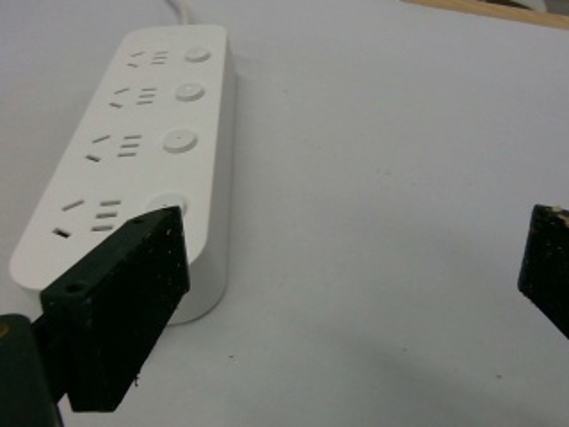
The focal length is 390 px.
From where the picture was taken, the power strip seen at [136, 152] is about 17.6 centimeters away.
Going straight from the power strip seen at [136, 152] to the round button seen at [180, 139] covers 2.0 centimeters.
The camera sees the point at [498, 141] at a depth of 21.3 centimeters.
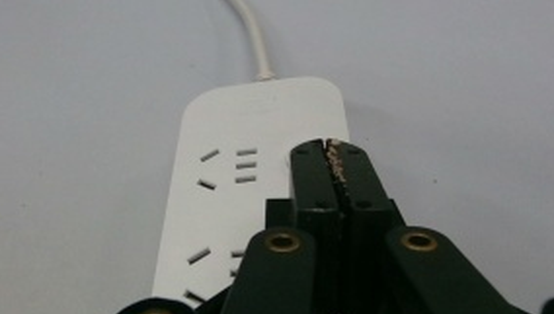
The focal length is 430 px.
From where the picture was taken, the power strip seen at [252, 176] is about 14.9 centimeters away.
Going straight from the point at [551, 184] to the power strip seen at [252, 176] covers 11.7 centimeters.
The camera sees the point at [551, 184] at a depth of 16.3 centimeters.
